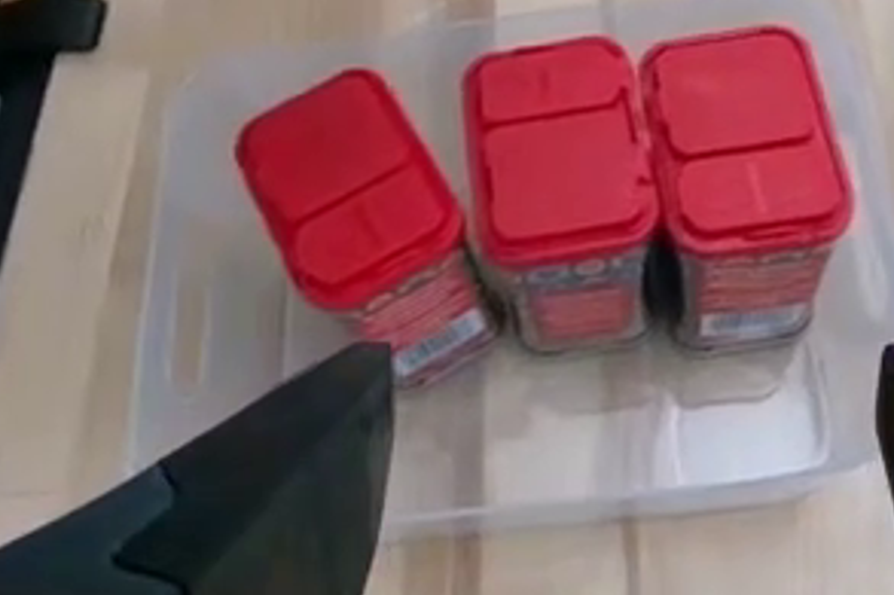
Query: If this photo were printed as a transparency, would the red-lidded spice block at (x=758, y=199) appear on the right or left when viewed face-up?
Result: right
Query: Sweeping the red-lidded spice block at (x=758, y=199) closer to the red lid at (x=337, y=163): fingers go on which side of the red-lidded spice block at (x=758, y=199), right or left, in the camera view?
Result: right
